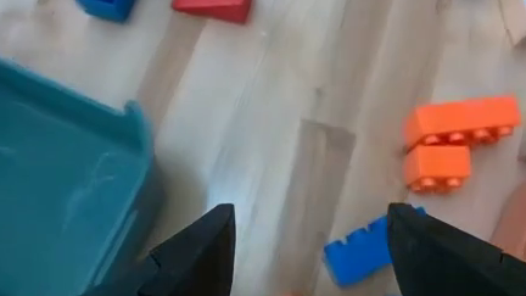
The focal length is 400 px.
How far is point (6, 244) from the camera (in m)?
0.25
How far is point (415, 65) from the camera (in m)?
0.29
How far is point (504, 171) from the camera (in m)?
0.27
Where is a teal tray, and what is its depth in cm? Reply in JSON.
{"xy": [22, 195], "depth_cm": 26.1}
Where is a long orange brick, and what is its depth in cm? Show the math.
Pixel: (471, 121)
Edge pixels: (460, 102), (464, 144)
Size in the image = sqrt((464 - 460)^2 + (144 - 102)^2) = 42 px
Actual size ≈ 2.7 cm
Distance = focal length * actual size / size in the image = 400 * 2.7 / 42 = 25.7 cm
